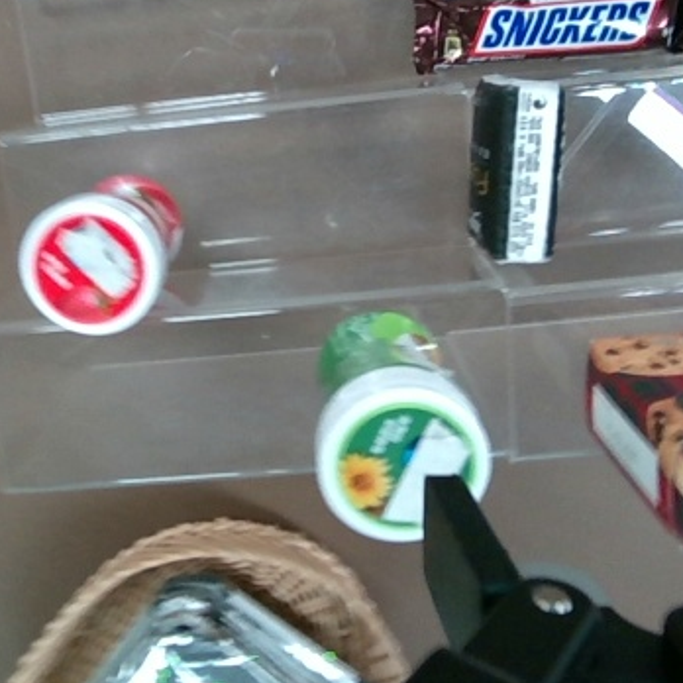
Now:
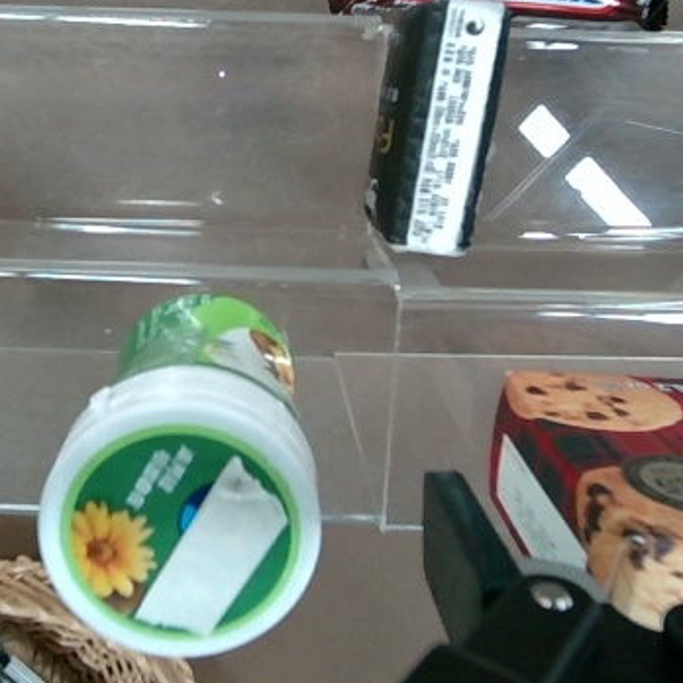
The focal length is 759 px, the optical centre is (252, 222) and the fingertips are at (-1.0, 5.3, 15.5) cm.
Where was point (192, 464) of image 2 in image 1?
[409, 425]
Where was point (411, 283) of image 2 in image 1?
[514, 286]
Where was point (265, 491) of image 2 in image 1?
[453, 436]
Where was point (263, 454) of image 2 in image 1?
[450, 415]
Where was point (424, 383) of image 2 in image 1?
[530, 353]
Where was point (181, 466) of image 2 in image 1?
[402, 427]
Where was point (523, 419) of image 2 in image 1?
[605, 373]
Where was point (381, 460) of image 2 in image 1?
[506, 410]
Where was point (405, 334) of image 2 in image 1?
[513, 321]
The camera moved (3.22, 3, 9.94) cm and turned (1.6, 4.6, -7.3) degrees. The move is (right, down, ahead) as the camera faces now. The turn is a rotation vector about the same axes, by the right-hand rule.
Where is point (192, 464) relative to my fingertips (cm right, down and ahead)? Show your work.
In image 1: (409, 425)
Lens distortion: small
Without the rotation = (409, 425) rotated by (-1.6, -4.6, 7.3) degrees = (319, 460)
Parallax in x = 319 - 192 = 127 px
Pixels from centre = 319 - 252 = 67 px
Depth = (focal length * move right - pixels from centre * move ahead) / parallax = (759 * 3.22 - 67 * 9.94) / 127 = (2443.98 - 665.98) / 127 = 1778 / 127 = 14.0 cm
Right of the camera = (x - centre x) * depth / focal length = (192 - 252) * 14.0 / 759 = -1.1 cm
Down from the camera = (y - centre y) * depth / focal length = (464 - 222) * 14.0 / 759 = 4.5 cm
From the fingertips = (right, down, depth) - fingertips = (-1.1, 4.5, 14.0) - (-1.0, 5.3, 15.5) = (-0.1, -0.8, -1.5) cm
Between the fingers? maybe
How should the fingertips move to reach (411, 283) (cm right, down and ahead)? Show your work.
In image 1: (514, 286)
Lens distortion: small
Without the rotation = (514, 286) rotated by (-1.6, -4.6, 7.3) degrees = (437, 334)
Parallax in y = 334 - 283 = 51 px
Pixels from centre = 334 - 222 = 112 px
Depth = (focal length * move down - pixels from centre * move ahead) / parallax = (759 * 3 - 112 * 9.94) / 51 = (2277 - 1113.28) / 51 = 1163.72 / 51 = 22.8 cm
Right of the camera = (x - centre x) * depth / focal length = (411 - 252) * 22.8 / 759 = 4.8 cm
Down from the camera = (y - centre y) * depth / focal length = (283 - 222) * 22.8 / 759 = 1.8 cm
From the fingertips = (right, down, depth) - fingertips = (4.8, 1.8, 22.8) - (-1.0, 5.3, 15.5) = (5.8, -3.5, 7.3) cm
Between the fingers? no
